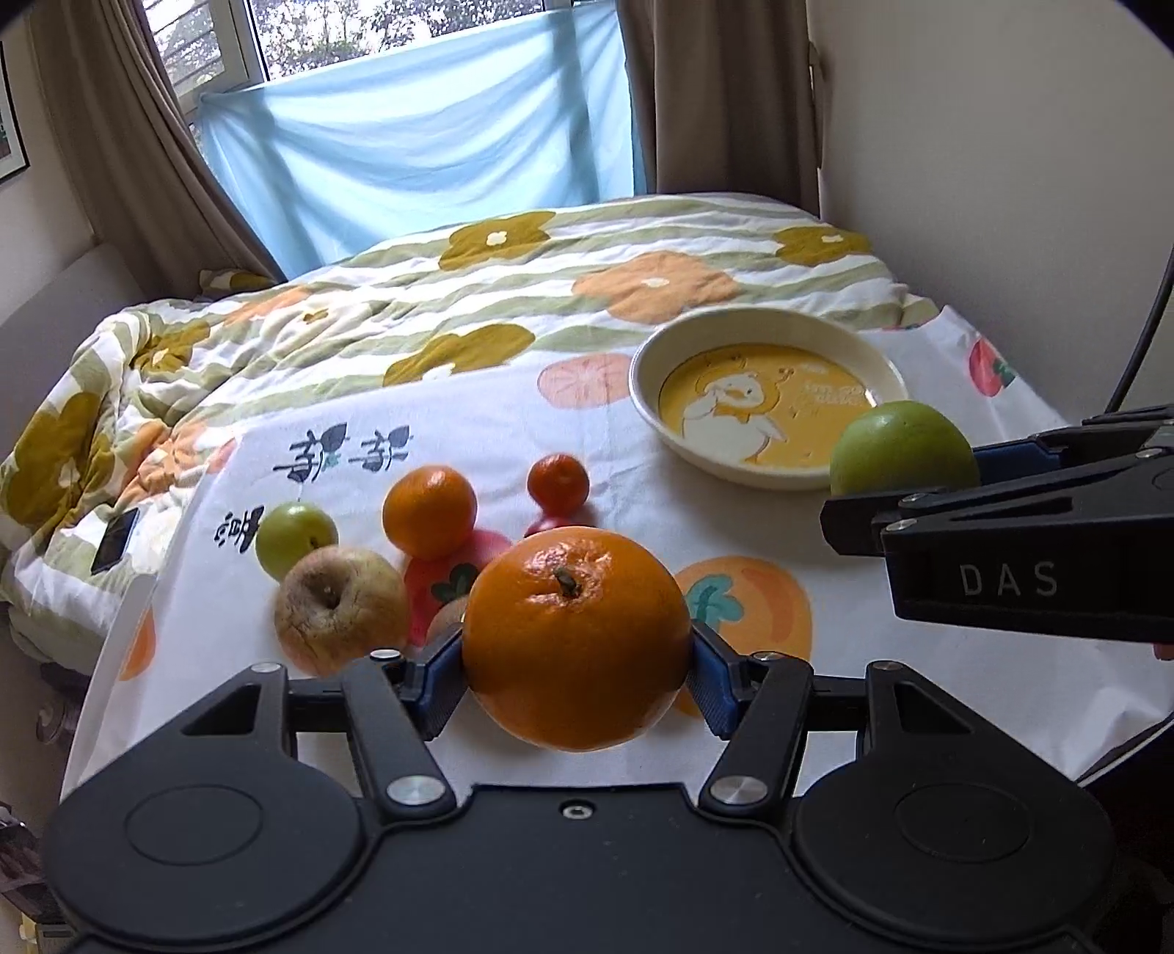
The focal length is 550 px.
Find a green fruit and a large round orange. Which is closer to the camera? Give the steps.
Green fruit: at (902, 445), depth ≈ 14.4 cm
Large round orange: at (577, 654), depth ≈ 11.4 cm
Comparison: 11.4 < 14.4
Answer: large round orange
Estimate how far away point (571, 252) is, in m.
1.044
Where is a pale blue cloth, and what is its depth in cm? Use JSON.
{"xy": [507, 117], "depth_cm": 127.6}
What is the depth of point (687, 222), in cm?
107.0
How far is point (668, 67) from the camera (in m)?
1.048
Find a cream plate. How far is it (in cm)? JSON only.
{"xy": [752, 392], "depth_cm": 38.2}
